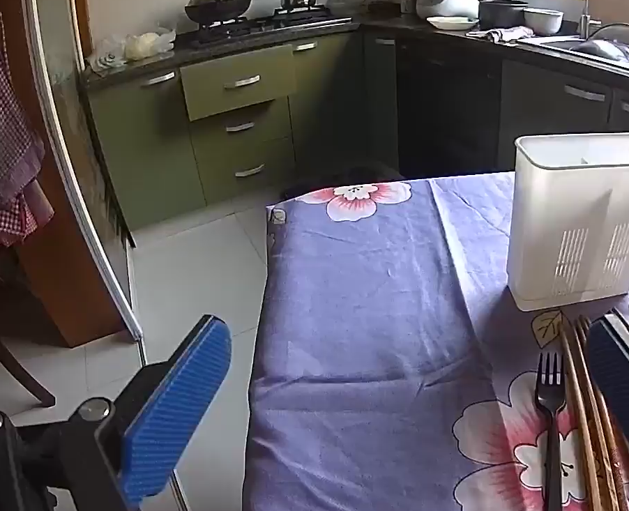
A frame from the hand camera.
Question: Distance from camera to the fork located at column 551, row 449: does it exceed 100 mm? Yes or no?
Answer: Yes

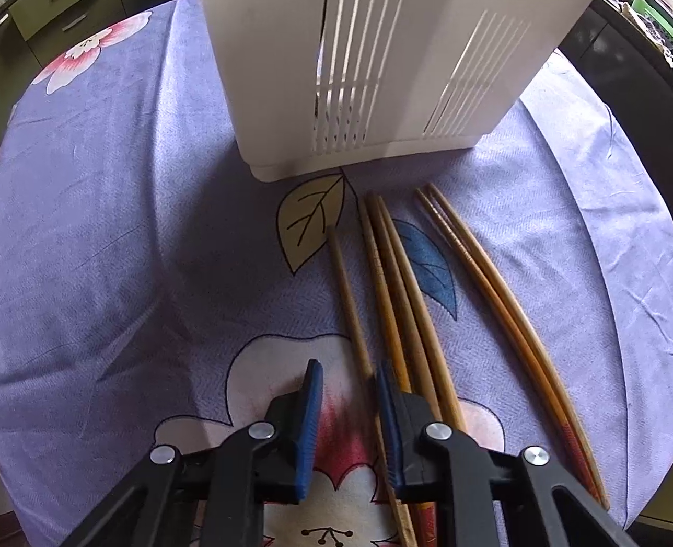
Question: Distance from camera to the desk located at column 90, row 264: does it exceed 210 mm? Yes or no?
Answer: No

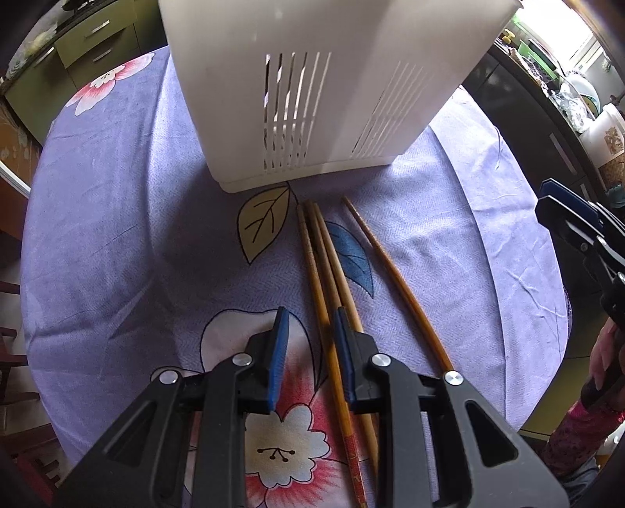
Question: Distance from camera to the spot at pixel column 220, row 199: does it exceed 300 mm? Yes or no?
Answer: No

